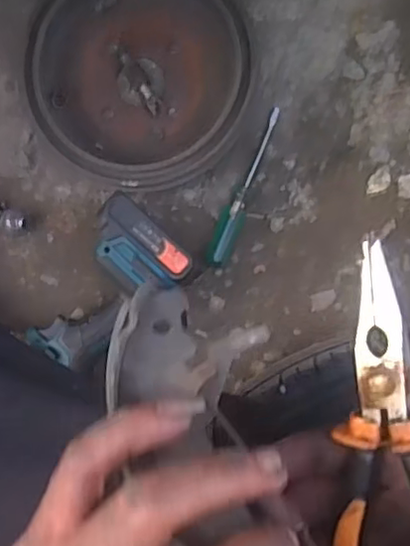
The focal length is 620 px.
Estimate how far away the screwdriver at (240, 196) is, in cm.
65.0
